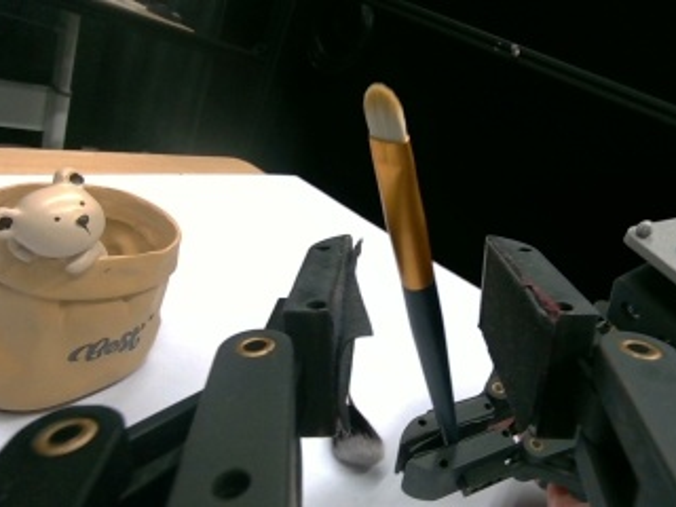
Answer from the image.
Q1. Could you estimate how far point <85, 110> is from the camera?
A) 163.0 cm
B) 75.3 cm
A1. A)

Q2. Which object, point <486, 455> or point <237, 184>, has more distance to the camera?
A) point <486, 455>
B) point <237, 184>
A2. B)

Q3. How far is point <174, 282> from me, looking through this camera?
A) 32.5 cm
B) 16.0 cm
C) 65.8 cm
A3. A)

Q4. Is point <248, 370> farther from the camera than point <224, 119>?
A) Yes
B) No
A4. B)

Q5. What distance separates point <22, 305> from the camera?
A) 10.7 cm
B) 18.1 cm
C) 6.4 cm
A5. B)

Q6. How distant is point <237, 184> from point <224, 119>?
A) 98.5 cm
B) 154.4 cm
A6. A)

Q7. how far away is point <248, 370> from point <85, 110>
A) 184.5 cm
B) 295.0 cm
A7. A)

